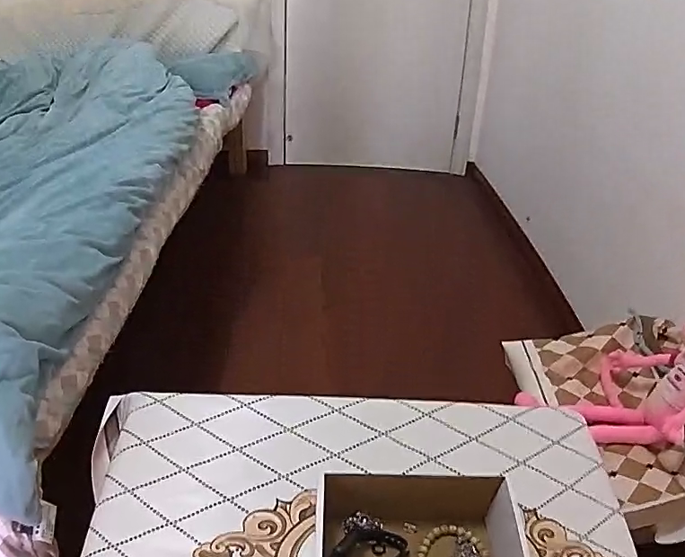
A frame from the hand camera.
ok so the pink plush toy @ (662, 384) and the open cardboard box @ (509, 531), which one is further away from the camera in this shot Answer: the pink plush toy
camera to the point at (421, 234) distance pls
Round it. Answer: 209 centimetres
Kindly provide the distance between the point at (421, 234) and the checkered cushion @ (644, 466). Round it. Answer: 134 centimetres
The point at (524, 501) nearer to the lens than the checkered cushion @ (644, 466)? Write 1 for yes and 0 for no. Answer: 1
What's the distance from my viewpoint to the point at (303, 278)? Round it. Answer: 174 centimetres
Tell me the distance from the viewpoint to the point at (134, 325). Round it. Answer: 147 centimetres
